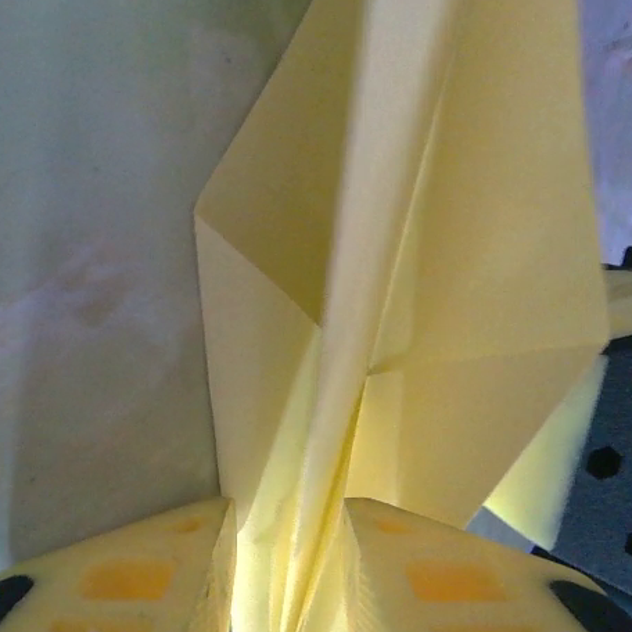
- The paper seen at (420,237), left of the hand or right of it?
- right
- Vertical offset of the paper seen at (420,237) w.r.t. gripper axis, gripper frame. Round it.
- up by 4 centimetres
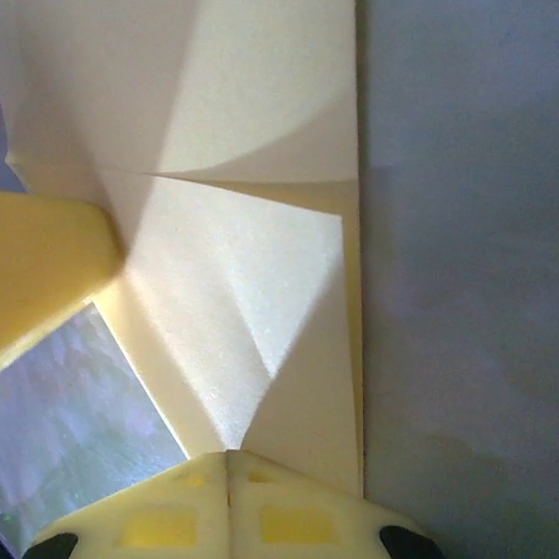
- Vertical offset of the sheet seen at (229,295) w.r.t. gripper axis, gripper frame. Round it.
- up by 4 centimetres
